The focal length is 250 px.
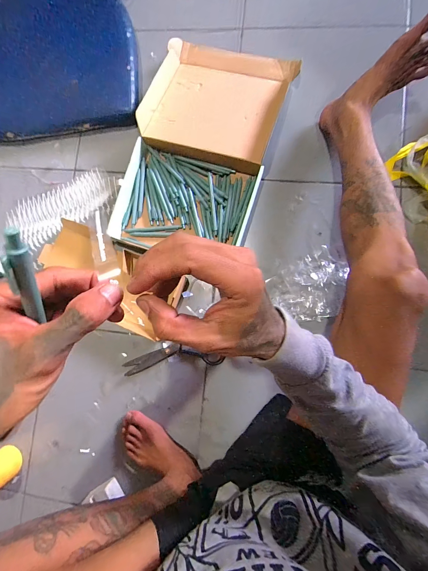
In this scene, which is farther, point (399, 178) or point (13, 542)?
point (399, 178)

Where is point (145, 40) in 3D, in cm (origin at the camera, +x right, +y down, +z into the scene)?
(-17.9, -63.7, 65.4)

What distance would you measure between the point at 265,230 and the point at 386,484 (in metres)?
0.49

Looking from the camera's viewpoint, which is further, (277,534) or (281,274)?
(281,274)

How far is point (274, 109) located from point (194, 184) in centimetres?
24.3

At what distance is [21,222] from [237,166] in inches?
22.62

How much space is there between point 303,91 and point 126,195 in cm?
48.8

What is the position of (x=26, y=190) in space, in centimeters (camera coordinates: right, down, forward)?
(-49.5, -25.0, 66.2)

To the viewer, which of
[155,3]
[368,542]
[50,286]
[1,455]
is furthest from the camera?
[155,3]

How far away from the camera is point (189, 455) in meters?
0.56

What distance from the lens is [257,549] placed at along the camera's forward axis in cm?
24.4

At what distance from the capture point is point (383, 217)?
38.5cm

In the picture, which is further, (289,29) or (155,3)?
(155,3)

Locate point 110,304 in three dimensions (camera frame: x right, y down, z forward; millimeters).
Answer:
(-71, 13, 172)

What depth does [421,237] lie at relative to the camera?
1.738 ft

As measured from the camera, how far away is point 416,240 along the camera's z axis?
551mm

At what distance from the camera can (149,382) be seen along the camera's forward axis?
0.59m

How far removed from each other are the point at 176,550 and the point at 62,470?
0.47m

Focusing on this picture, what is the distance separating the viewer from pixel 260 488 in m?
0.35

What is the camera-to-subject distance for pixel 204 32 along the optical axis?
64.3 cm

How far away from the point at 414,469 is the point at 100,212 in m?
0.72

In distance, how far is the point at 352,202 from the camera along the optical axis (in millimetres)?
441

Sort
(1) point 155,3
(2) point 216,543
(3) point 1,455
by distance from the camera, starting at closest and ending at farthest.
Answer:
(2) point 216,543
(3) point 1,455
(1) point 155,3
